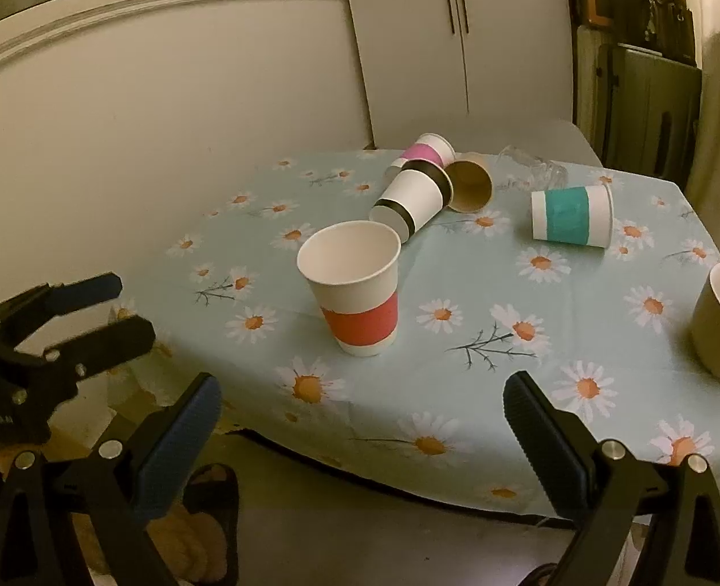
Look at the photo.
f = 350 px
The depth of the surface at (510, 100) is 131 centimetres.
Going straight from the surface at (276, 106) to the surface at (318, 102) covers 28 centimetres.
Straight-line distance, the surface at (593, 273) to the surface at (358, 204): 32 centimetres.
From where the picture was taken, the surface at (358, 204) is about 49 centimetres away.
